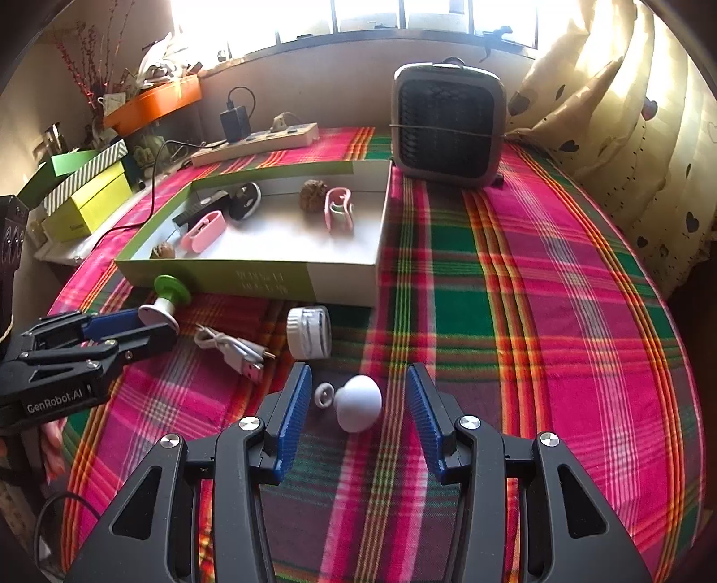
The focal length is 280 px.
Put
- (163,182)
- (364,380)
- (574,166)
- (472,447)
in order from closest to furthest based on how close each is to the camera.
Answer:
(472,447) < (364,380) < (574,166) < (163,182)

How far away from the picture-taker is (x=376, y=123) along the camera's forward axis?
0.498 meters

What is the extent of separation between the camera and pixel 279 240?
0.721 feet

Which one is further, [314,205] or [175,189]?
[175,189]

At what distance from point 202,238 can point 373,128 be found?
1.325ft

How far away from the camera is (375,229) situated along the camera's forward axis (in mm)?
216

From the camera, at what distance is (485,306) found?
0.525 feet

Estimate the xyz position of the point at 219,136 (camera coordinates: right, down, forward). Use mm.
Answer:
(-361, -436, 570)

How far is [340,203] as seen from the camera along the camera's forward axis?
23.1 centimetres

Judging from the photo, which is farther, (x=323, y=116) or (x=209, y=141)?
(x=209, y=141)

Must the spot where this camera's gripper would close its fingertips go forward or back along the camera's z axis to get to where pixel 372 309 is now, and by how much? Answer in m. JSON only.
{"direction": "forward", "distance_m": 0.038}

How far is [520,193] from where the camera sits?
0.260m

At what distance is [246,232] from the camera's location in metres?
0.234

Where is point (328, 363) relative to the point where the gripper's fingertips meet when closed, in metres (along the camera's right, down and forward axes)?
(-0.016, -0.003, 0.016)

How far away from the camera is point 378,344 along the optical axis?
150mm

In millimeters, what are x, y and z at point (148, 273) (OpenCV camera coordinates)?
(-171, -23, 180)

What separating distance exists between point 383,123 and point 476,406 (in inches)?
22.31

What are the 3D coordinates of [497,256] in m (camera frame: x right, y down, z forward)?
(0.108, -0.034, 0.190)

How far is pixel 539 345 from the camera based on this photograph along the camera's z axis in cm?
13.7

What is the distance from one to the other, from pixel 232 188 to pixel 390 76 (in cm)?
41.0

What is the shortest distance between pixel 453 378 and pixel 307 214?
186 millimetres

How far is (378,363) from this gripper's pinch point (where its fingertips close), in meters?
0.017

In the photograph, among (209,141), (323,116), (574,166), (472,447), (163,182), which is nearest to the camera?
(472,447)

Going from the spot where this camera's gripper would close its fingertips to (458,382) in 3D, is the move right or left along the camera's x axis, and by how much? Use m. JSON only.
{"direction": "right", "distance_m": 0.052}

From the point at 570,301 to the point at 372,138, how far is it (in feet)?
1.288

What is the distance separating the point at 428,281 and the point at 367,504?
0.449 feet

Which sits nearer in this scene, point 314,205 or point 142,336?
point 142,336
